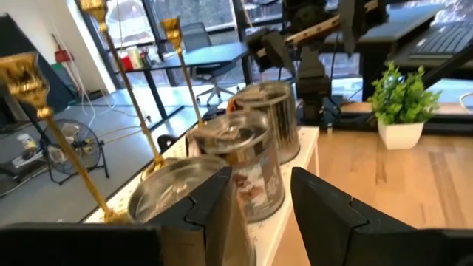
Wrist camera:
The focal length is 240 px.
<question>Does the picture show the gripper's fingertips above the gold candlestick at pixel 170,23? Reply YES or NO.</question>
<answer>NO</answer>
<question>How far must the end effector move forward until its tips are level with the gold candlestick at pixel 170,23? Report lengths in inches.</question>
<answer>10.2 in</answer>
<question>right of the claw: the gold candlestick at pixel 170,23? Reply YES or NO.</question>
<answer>NO</answer>
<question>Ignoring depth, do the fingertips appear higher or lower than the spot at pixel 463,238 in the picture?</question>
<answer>higher</answer>
